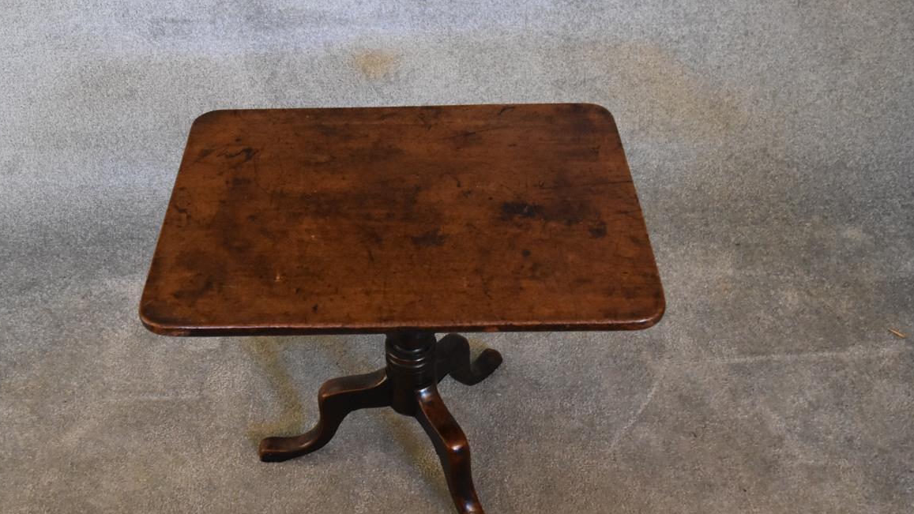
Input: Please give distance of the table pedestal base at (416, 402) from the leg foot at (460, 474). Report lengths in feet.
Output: 0.5 feet
